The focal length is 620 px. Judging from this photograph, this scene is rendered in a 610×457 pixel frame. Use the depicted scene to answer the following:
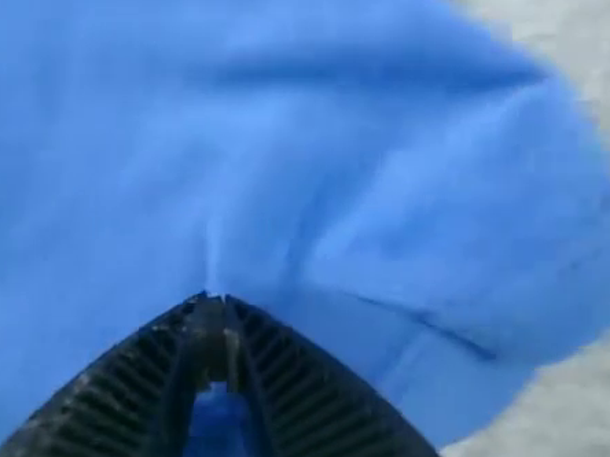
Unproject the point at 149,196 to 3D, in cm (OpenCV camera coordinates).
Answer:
(-3.3, -0.7, 13.0)

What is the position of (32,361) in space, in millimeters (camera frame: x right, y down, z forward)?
(-61, 30, 136)

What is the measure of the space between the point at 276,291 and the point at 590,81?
0.275 ft

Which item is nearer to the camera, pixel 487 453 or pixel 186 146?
pixel 186 146

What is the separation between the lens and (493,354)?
0.148 meters

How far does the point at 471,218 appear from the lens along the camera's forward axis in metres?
0.139

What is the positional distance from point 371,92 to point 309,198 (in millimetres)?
25

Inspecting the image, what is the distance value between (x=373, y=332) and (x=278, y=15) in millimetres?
72

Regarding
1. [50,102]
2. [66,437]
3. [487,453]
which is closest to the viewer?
[66,437]

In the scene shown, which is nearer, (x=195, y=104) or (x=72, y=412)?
(x=72, y=412)

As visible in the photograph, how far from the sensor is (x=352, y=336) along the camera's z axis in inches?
5.57

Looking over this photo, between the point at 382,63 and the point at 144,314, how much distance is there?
0.073 meters

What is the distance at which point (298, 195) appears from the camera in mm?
133

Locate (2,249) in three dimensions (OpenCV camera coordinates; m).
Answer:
(-0.065, 0.004, 0.131)

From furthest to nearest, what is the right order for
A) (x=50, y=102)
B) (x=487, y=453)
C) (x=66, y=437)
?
1. (x=487, y=453)
2. (x=50, y=102)
3. (x=66, y=437)

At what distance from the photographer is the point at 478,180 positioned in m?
0.137

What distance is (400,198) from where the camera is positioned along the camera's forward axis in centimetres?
13.6

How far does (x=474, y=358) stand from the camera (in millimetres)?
148

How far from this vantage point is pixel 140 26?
0.414 ft

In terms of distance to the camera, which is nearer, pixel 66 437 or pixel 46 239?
pixel 66 437

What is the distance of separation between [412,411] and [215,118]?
81 millimetres

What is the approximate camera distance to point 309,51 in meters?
0.127

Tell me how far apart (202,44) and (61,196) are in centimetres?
4.4
